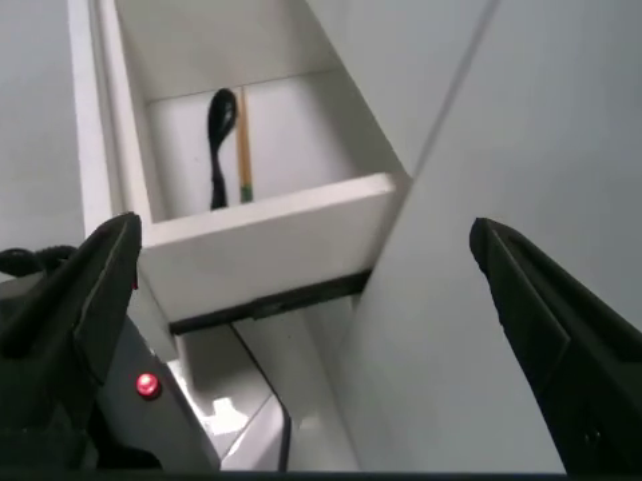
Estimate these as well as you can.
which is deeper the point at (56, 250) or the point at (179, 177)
the point at (56, 250)

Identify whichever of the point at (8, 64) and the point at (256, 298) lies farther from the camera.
the point at (8, 64)

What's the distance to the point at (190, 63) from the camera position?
approximately 52.9 centimeters

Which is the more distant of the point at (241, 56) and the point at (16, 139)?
the point at (16, 139)

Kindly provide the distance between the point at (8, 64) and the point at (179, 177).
approximately 98.3 centimeters

